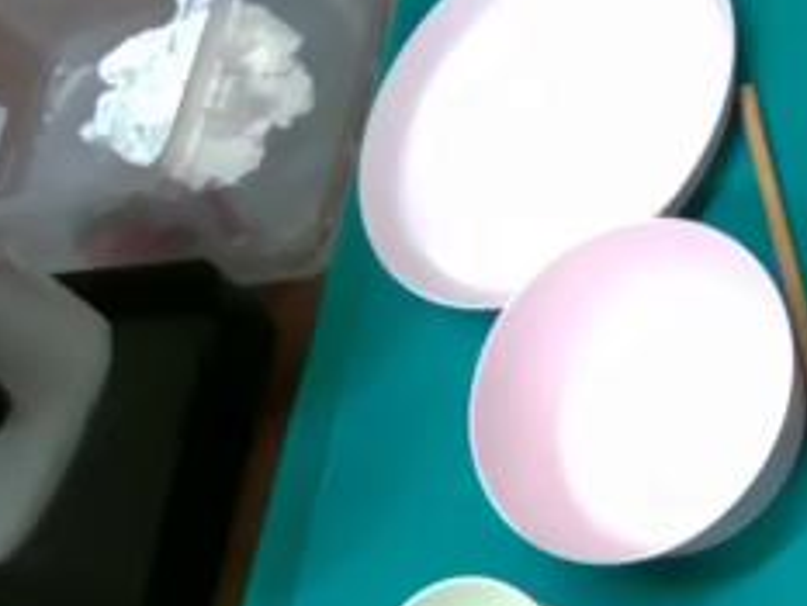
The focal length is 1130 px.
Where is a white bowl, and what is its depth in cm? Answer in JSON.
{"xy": [632, 403], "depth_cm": 40.8}
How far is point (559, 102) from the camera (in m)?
0.492
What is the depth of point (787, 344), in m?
0.340
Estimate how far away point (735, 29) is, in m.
0.455
